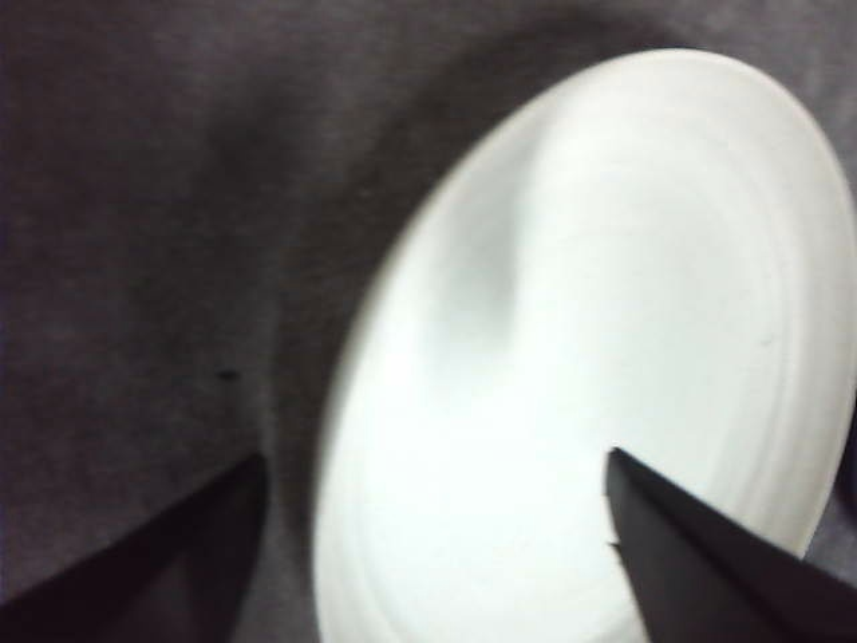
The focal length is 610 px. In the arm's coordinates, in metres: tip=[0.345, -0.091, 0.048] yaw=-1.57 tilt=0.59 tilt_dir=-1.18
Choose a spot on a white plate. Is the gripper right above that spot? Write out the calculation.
White plate: pixel (626, 275)
Spot straight below the gripper: (388, 434)
Offset right in the picture ≈ 0.081 m
Offset up in the picture ≈ 0.034 m
Picture right, in the arm's axes = (cos(yaw), sin(yaw)) = (cos(-1.57), sin(-1.57)) = (0.001, -1.000)
Picture up, in the arm's axes = (-sin(yaw), cos(yaw)) = (1.000, 0.001)
Move = offset right · picture right + offset up · picture up = 0.081 · (0.001, -1.000) + 0.034 · (1.000, 0.001) = (0.034, -0.081) m
Target = tip + move = (0.345, -0.091) + (0.034, -0.081) = (0.379, -0.172) m
Distance to move = √(0.034² + (-0.081)²) = 0.088 m
Lined up (within 0.02 m)? 0.088 ≥ 0.02, so no
